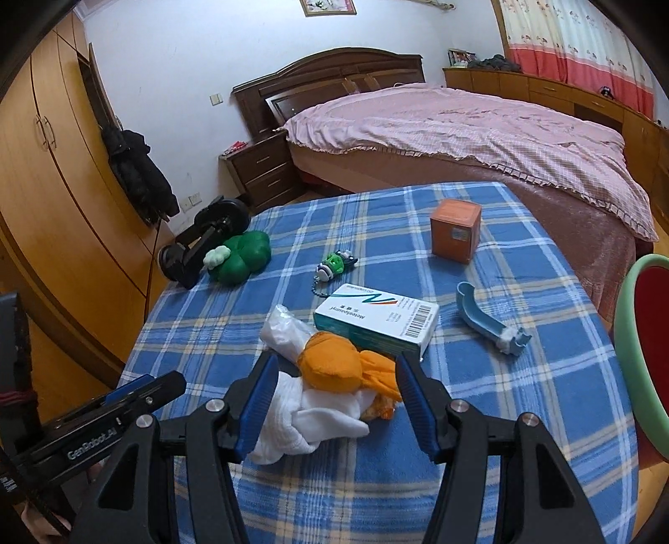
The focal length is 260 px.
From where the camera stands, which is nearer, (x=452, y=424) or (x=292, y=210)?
(x=452, y=424)

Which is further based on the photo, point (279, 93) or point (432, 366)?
point (279, 93)

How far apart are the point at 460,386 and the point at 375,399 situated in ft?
0.20

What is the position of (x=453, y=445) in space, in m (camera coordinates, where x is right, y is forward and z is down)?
(0.036, 0.061, 0.046)

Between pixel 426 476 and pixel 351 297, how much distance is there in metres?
0.15

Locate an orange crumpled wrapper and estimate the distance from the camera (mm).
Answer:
[335, 364], 122 mm

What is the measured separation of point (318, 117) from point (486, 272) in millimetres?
1660

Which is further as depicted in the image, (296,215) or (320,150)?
(320,150)

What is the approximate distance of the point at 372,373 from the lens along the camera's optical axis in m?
0.13

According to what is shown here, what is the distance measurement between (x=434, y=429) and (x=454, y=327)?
0.459 feet

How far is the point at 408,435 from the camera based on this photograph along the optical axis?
14.5 centimetres

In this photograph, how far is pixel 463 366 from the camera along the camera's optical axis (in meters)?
0.17

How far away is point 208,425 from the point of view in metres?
0.07

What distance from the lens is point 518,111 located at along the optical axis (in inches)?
36.10

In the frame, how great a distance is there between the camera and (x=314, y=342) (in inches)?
5.63

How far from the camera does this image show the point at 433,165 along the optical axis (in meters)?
0.74

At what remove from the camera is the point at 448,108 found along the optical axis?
3.719 feet

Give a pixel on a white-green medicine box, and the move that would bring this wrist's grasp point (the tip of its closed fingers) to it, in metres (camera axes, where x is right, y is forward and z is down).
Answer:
(376, 320), offset (0.029, 0.054, -0.015)

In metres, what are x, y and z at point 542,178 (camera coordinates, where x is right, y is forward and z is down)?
(0.553, 0.467, -0.301)

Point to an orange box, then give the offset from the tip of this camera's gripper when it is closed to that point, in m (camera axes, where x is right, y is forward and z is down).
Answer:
(456,230), offset (0.111, 0.087, -0.093)

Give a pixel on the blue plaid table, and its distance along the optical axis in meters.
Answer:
(488, 387), 0.149 meters

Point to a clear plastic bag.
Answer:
[280, 331]

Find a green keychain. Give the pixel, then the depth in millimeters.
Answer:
(335, 265), 261 millimeters
